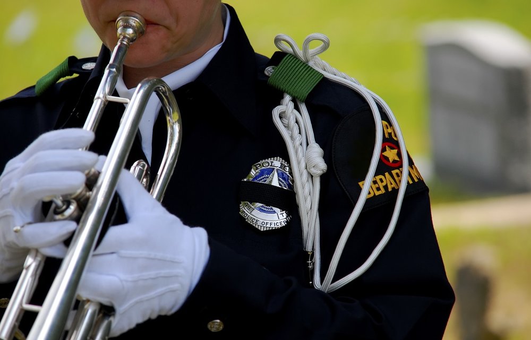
The white shoulder cord at pixel [317, 167] is at a depth of 124 centimetres.
The true width of the white shoulder cord at pixel [317, 167] is 11 centimetres.
The estimate for the length of the cord knot at pixel [315, 160] is 3 centimetres.
To grasp the green braided cord wrap at pixel [294, 77], the gripper must open about 5 centimetres.
The range from the camera to the silver badge at pixel [270, 177] is 126 centimetres.
Based on the photo, the length of the silver badge at pixel [270, 177] is estimated at 7 centimetres.
The depth of the white shirt collar at pixel [173, 85] is 131 centimetres.
